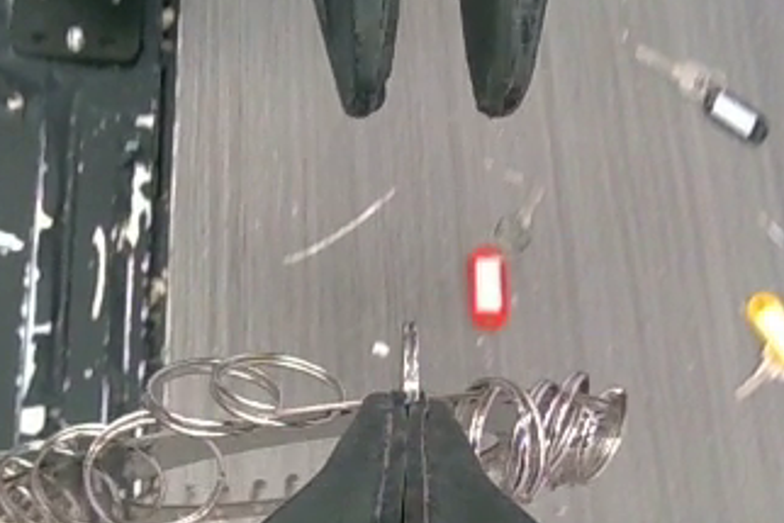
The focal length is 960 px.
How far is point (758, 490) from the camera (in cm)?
55.5
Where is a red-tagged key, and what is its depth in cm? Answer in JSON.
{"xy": [485, 268], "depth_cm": 55.3}
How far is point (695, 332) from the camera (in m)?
0.577
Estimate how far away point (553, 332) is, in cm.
55.6
